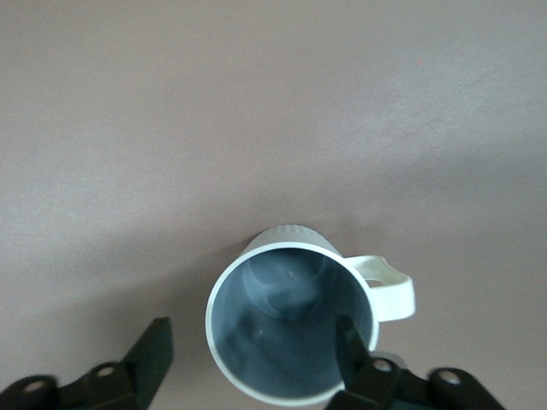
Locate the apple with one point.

I can't spot any apple.

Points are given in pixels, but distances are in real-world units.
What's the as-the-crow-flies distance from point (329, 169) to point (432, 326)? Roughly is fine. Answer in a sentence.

The actual distance between point (329, 169) and point (432, 326) is close to 14cm.

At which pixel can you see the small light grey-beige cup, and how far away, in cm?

(290, 329), 22cm

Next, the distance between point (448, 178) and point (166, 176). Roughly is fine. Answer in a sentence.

The estimated distance from point (166, 176) to point (448, 178) is 21cm.

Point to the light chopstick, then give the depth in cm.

This photo doesn't show any light chopstick.

